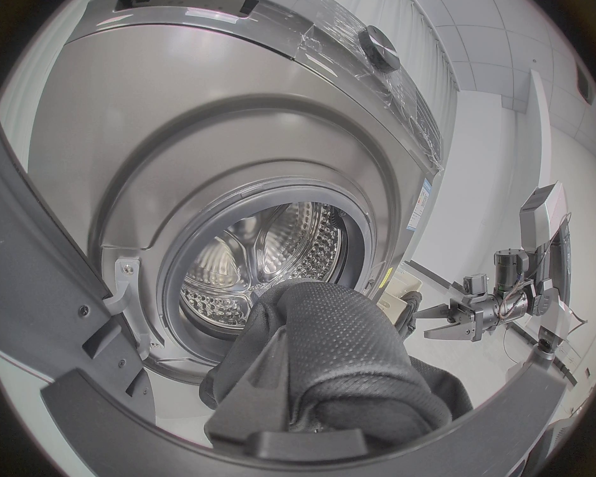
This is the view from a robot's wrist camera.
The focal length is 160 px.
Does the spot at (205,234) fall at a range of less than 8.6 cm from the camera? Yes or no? no
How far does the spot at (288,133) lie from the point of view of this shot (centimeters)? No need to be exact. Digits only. 13
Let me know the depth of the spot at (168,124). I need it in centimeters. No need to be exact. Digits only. 8
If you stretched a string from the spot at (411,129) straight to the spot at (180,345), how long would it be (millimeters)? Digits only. 432
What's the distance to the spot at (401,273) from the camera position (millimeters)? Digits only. 841
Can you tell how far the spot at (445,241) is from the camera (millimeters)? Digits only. 1771
